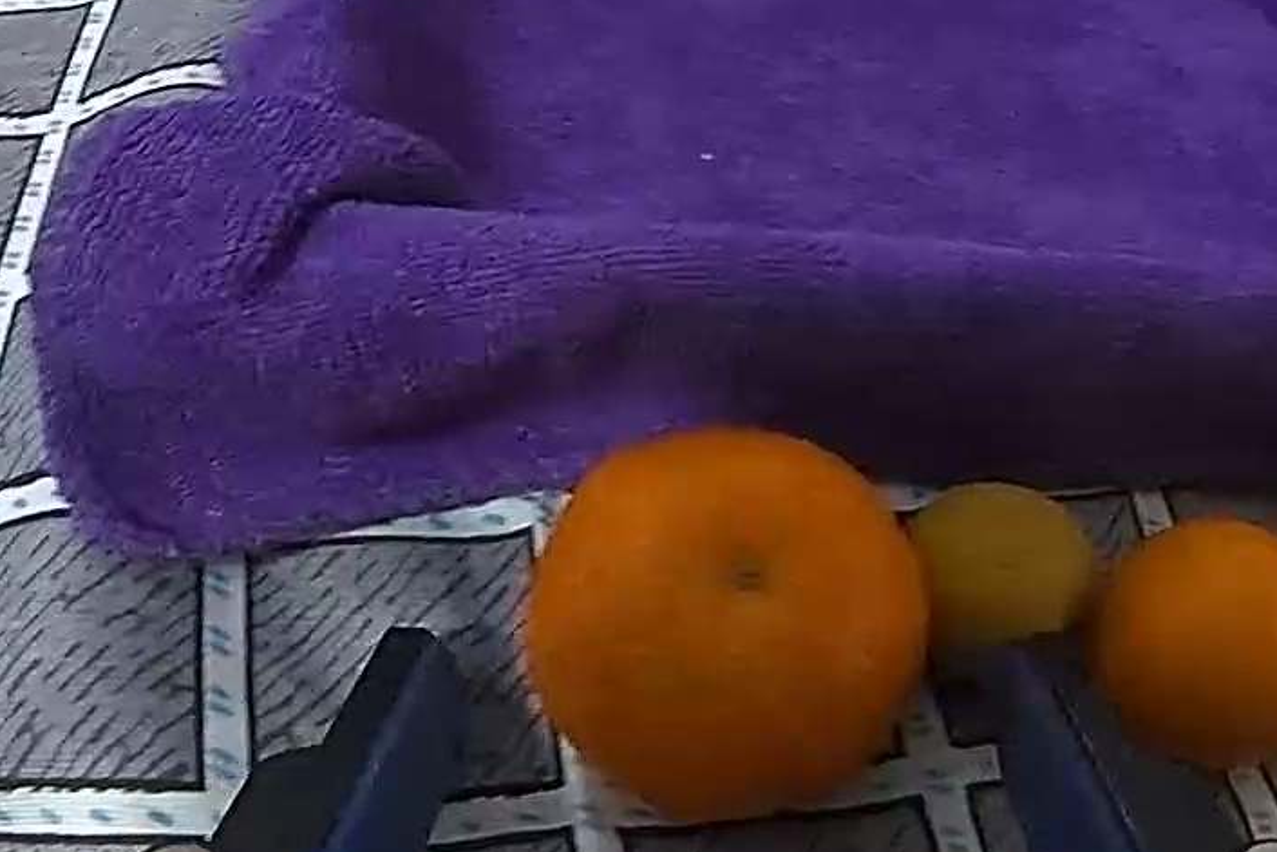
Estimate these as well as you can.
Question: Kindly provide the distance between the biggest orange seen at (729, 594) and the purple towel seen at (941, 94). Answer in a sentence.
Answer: The biggest orange seen at (729, 594) and the purple towel seen at (941, 94) are 12.2 centimeters apart.

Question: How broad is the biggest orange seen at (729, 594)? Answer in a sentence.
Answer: The biggest orange seen at (729, 594) is approximately 3.9 centimeters in width.

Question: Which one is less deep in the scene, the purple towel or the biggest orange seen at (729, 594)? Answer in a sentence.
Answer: Comparing the purple towel with the biggest orange seen at (729, 594), the nearer to the camera is the biggest orange.

